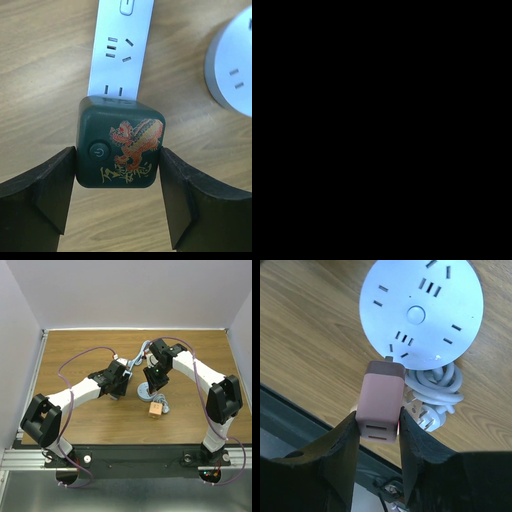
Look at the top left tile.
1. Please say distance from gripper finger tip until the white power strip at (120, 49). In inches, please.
3.4 in
